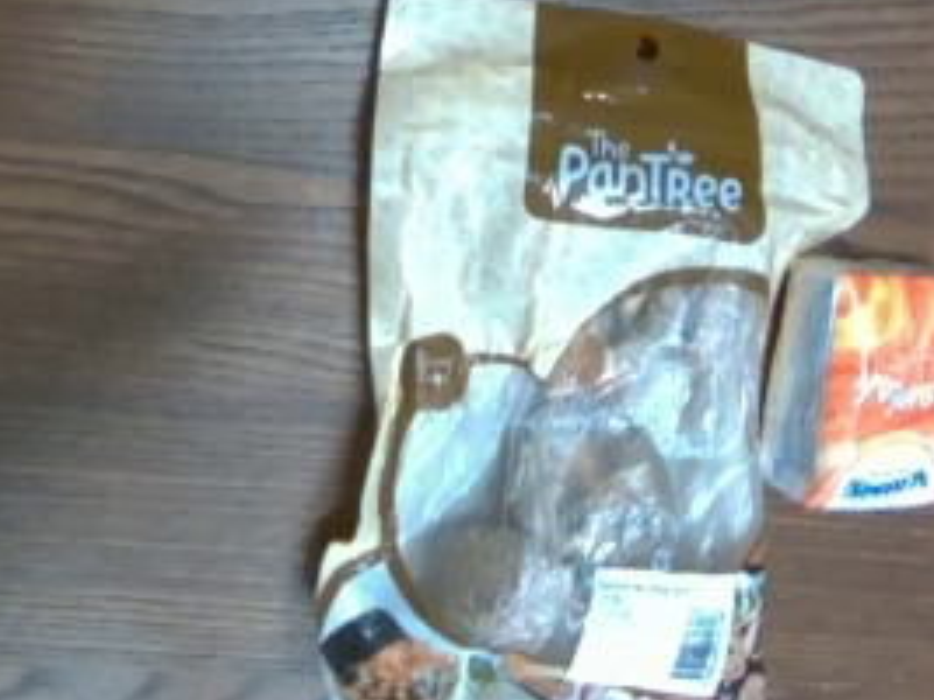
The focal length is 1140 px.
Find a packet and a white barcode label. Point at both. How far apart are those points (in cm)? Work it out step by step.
Packet: at (617, 152), depth ≈ 32.0 cm
White barcode label: at (655, 635), depth ≈ 33.6 cm
Offset across the image ≈ 14.3 cm
Depth offset = 33.6 - 32.0 = 1.6 cm
Distance = √(offset across the image² + depth offset²) = √(14.3² + 1.6²) = 14.4 cm
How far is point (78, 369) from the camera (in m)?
0.34
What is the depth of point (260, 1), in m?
0.33
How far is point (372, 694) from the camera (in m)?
0.33
